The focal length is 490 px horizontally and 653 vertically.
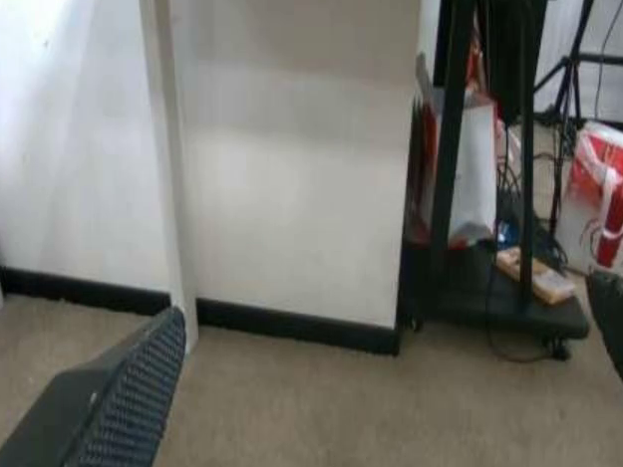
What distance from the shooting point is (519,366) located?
997 millimetres

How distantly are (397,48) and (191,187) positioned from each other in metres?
0.446

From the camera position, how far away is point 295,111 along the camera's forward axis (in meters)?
0.909

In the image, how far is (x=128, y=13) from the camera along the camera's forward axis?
0.915 meters

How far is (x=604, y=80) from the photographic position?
261.1cm

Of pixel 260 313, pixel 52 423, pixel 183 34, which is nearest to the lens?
pixel 52 423

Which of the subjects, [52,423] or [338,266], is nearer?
[52,423]

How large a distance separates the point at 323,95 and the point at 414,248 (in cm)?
44.6

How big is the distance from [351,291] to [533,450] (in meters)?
0.406

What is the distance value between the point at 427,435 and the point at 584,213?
0.758m

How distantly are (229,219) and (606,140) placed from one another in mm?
995

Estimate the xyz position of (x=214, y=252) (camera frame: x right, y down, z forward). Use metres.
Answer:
(-0.199, 0.032, 1.025)

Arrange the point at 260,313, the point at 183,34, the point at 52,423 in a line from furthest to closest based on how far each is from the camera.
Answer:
the point at 260,313 > the point at 183,34 > the point at 52,423

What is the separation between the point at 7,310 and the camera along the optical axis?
109.9cm

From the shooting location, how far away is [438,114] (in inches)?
42.77

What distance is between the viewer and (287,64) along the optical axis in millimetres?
888

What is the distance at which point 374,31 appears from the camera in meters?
0.845

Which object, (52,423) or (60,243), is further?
(60,243)

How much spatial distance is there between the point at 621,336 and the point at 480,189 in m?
1.058

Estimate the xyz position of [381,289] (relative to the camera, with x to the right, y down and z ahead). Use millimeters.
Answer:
(142, 87, 985)

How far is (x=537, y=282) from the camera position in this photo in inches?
42.20

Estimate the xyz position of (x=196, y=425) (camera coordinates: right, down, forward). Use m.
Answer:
(-0.199, 0.254, 0.853)

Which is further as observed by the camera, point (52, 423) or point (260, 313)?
point (260, 313)
